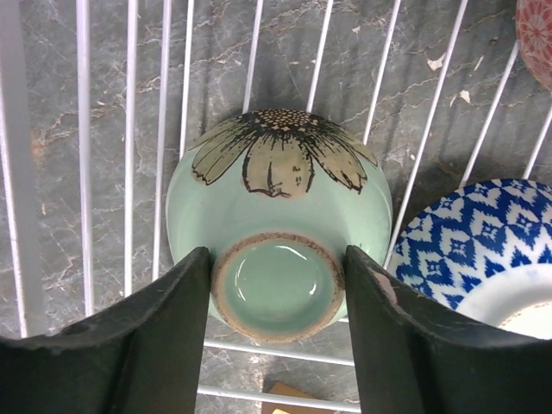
### Which is farther from the spot the photo was taken from, the spot at pixel 202,40 or the spot at pixel 232,216?
Options: the spot at pixel 232,216 | the spot at pixel 202,40
the spot at pixel 202,40

### Find the depth of the spot at pixel 428,333.
Options: 139 mm | 66 mm | 32 mm
66 mm

### How far from the camera would you say the spot at pixel 110,99 is?
Options: 206 mm | 101 mm | 421 mm
206 mm

### How far does the spot at pixel 161,26 lie from the point of view of this shot?
Options: 397 mm | 192 mm | 822 mm
192 mm

### What's the z-distance of the spot at pixel 429,86 from the camera?
Options: 200 mm | 345 mm | 594 mm | 1023 mm
200 mm

### The spot at pixel 428,333 and the spot at pixel 161,26: distance?
Options: 191 mm | 414 mm
191 mm

### From this vantage point, how far off is the spot at pixel 258,134?
Options: 152 mm | 84 mm
152 mm

### What distance is there between the spot at pixel 232,216 and the spot at pixel 202,40?
Options: 110 mm | 55 mm
110 mm

